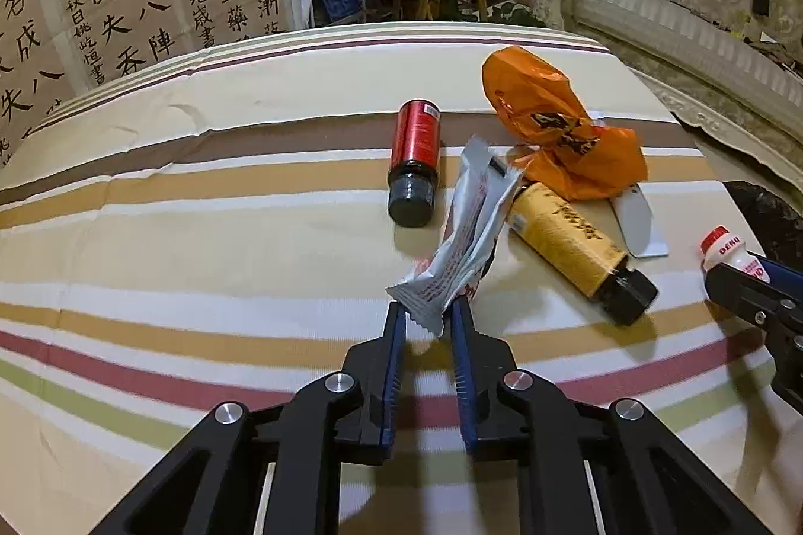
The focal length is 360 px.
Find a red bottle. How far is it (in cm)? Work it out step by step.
Position in the image: (414, 163)
Edges: (390, 162), (437, 164)
Size in pixels = sqrt((437 - 390)^2 + (164 - 162)^2) = 47 px
True size ≈ 2.1 cm
Distance from the camera = focal length * true size / size in pixels = 360 * 2.1 / 47 = 16.1 cm
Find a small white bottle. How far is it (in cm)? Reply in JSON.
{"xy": [720, 245], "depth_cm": 12.7}
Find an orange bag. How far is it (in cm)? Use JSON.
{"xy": [585, 160], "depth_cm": 15.0}
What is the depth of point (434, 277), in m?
0.12
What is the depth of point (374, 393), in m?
0.08
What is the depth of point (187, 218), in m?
0.16
